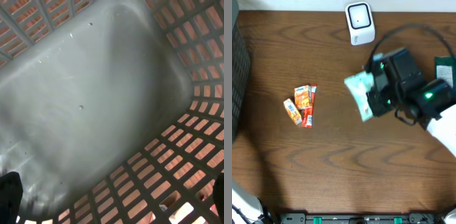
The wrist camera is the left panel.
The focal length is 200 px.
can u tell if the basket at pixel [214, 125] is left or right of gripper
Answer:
right
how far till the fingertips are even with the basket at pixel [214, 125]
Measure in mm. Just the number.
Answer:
163
